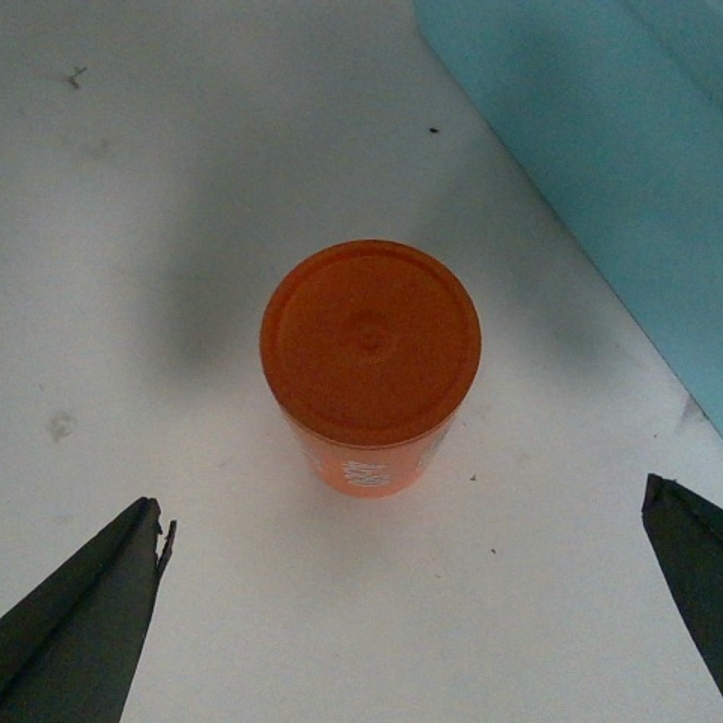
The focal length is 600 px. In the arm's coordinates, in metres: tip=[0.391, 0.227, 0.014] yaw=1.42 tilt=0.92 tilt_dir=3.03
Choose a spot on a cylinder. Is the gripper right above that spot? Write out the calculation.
Cylinder: at (371, 354)
Where the gripper would land: (366, 557)
Offset right in the image ≈ -0.001 m
Offset up in the image ≈ 0.031 m
Image right, in the arm's axes = (cos(yaw), sin(yaw)) = (cos(1.42), sin(1.42)) = (0.150, 0.989)
Image up, in the arm's axes = (-sin(yaw), cos(yaw)) = (-0.989, 0.150)
Move = offset right · image right + offset up · image up = -0.001 · (0.150, 0.989) + 0.031 · (-0.989, 0.150) = (-0.031, 0.004) m
New position = tip + move = (0.391, 0.227) + (-0.031, 0.004) = (0.360, 0.231) m
Length of the move = √((-0.031)² + 0.004²) = 0.031 m
Lined up (within 0.02 m)? 0.031 ≥ 0.02, so no
